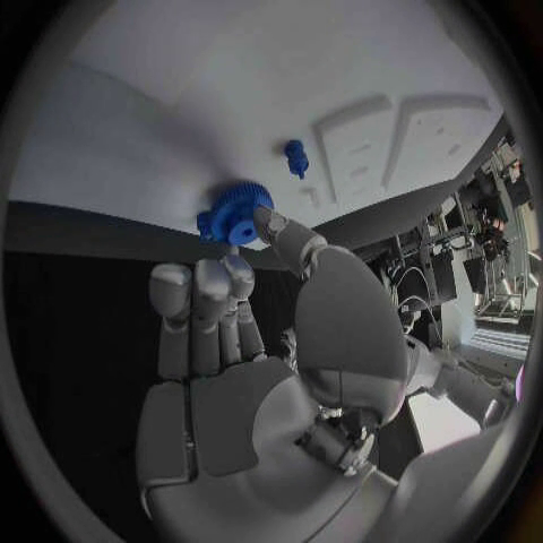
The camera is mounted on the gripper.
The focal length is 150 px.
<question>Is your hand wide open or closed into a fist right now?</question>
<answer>Neither fully; it is partly closed, with the thumb and fingers curled towards each other.</answer>
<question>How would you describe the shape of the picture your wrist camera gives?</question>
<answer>Round and fisheye-distorted, with dark corners.</answer>
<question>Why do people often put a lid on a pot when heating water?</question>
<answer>A lid keeps the heat in, so the water boils sooner.</answer>
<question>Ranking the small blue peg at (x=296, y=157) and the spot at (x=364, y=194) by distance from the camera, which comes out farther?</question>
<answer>the spot at (x=364, y=194)</answer>
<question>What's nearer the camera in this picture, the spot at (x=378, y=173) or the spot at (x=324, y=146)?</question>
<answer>Closer: the spot at (x=324, y=146)</answer>
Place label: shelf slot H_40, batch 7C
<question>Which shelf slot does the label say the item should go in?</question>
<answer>The label says it should go in shelf slot H_40.</answer>
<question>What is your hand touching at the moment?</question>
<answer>A blue gear.</answer>
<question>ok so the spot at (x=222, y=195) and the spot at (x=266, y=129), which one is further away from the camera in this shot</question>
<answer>The spot at (x=222, y=195) sits farther back.</answer>
